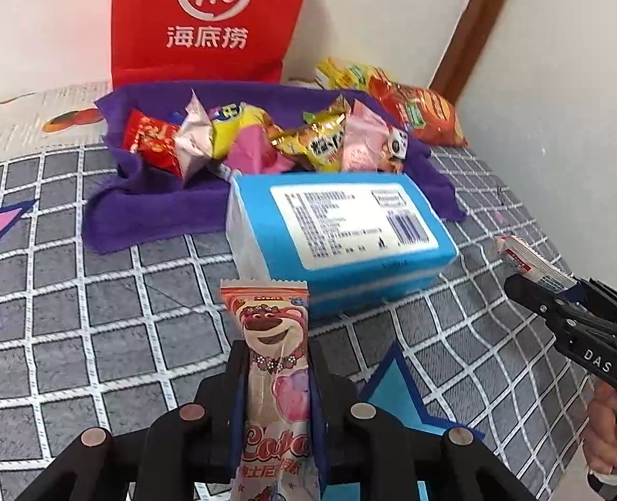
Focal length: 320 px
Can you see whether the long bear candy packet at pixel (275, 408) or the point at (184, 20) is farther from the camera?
The point at (184, 20).
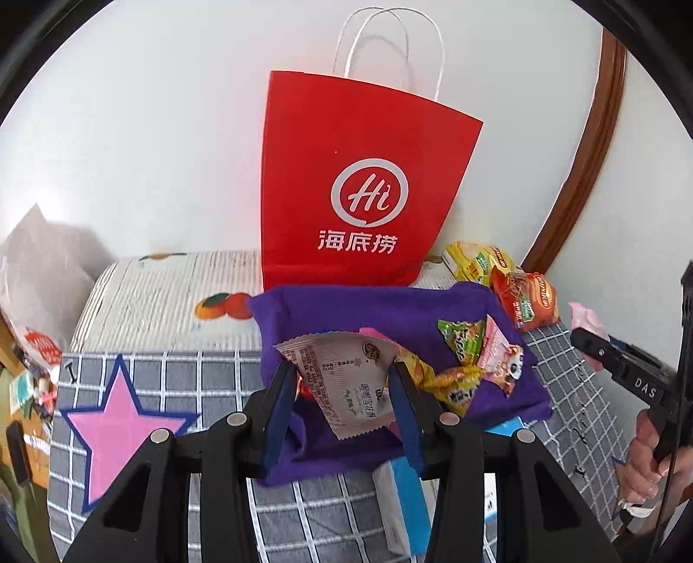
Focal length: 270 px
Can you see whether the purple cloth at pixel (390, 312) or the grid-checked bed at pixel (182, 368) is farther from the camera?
The purple cloth.
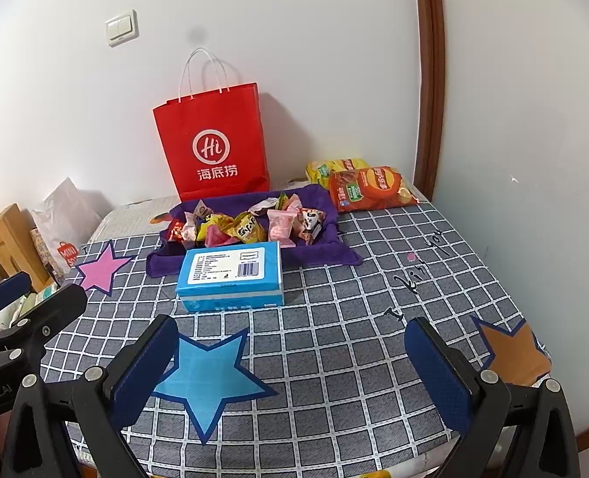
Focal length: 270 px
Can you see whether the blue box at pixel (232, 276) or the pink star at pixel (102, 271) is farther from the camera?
The pink star.
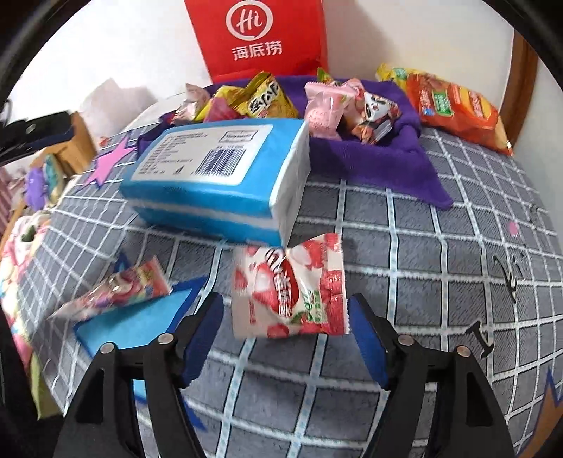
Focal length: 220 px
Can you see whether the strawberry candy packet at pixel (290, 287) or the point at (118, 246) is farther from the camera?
The point at (118, 246).
